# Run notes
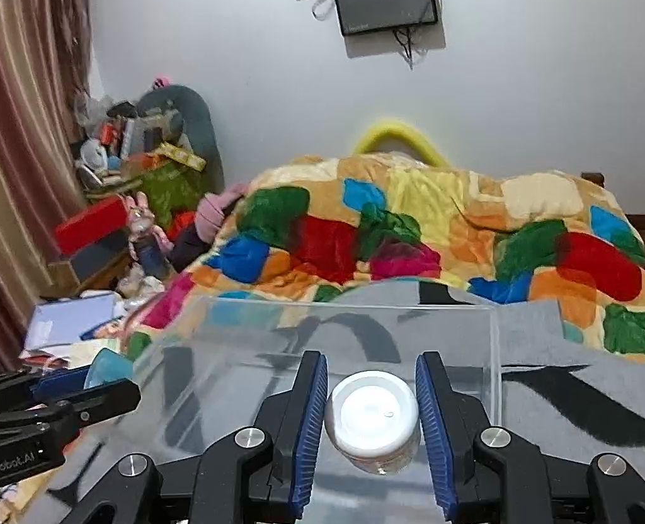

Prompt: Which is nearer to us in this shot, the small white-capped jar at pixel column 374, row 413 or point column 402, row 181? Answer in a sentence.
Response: Between the small white-capped jar at pixel column 374, row 413 and point column 402, row 181, the lens is nearest to the small white-capped jar at pixel column 374, row 413.

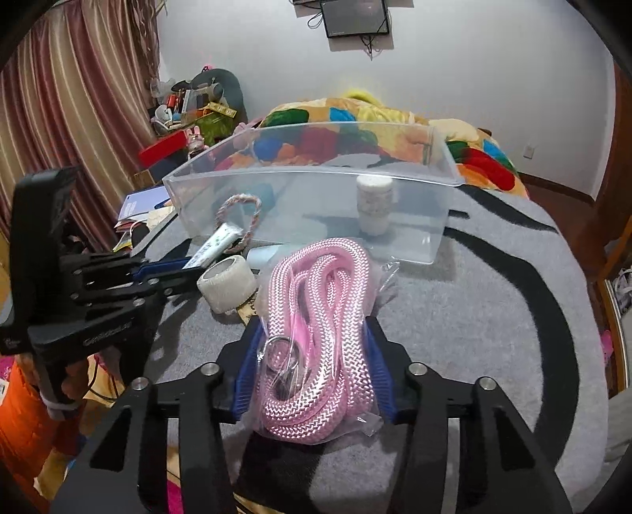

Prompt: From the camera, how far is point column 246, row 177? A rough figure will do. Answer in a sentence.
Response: The distance between the camera and point column 246, row 177 comes out to 0.17 m.

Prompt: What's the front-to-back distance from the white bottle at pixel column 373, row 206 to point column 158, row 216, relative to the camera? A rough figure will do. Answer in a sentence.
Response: Taking the white bottle at pixel column 373, row 206 as the reference, point column 158, row 216 is farther away by 0.57 m.

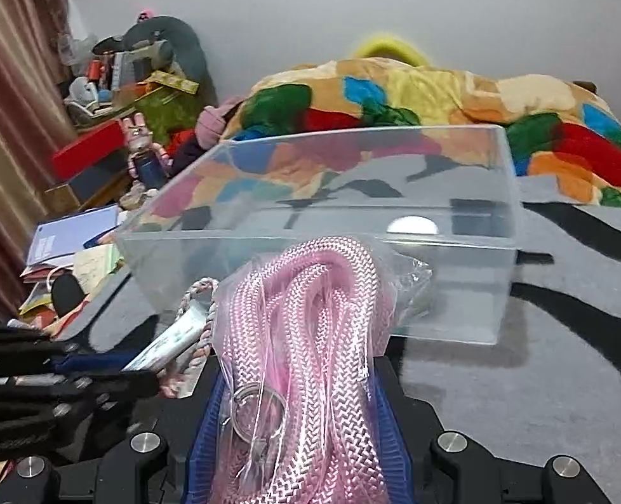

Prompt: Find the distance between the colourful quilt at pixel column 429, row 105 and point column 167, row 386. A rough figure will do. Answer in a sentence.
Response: The distance from the colourful quilt at pixel column 429, row 105 to point column 167, row 386 is 0.80 m.

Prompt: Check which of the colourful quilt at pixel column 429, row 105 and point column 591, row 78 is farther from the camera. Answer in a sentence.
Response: Looking at the colourful quilt at pixel column 429, row 105 and point column 591, row 78, the one further back is point column 591, row 78.

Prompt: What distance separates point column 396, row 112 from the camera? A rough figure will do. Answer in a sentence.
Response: From the viewpoint of this photo, point column 396, row 112 is 0.80 m away.

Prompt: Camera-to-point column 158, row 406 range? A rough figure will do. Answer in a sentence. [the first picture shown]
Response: Seen from the camera, point column 158, row 406 lies at a depth of 0.33 m.

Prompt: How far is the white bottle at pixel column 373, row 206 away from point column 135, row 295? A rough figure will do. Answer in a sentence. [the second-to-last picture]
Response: The direct distance between the white bottle at pixel column 373, row 206 and point column 135, row 295 works out to 0.17 m.

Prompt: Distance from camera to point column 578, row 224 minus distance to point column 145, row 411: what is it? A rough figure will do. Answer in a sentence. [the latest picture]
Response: Point column 578, row 224 is farther from the camera than point column 145, row 411 by 0.05 m.

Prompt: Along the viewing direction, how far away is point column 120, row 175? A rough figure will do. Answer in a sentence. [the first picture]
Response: The distance from the camera to point column 120, row 175 is 1.68 m.

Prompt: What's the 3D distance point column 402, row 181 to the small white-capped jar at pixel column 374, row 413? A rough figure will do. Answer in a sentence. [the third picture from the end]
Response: The straight-line distance between point column 402, row 181 and the small white-capped jar at pixel column 374, row 413 is 0.79 m.

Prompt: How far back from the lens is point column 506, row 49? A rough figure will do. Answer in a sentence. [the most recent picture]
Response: The image puts point column 506, row 49 at a depth of 1.37 m.

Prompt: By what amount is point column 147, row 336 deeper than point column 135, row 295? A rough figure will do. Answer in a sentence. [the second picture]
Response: With point column 135, row 295 set to zero depth, point column 147, row 336 sits at 0.03 m.

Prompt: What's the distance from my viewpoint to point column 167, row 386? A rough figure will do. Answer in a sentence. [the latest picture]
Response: Measured from the camera, point column 167, row 386 is 0.21 m away.

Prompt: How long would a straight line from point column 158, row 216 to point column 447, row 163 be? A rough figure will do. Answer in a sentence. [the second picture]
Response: The actual distance between point column 158, row 216 and point column 447, row 163 is close to 0.86 m.

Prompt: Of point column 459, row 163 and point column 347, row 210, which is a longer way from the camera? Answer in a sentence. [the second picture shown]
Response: Given point column 459, row 163 and point column 347, row 210, the farther one from the lens is point column 459, row 163.

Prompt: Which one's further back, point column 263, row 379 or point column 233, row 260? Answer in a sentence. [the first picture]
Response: From the camera's viewpoint, the farther of point column 263, row 379 and point column 233, row 260 is point column 233, row 260.

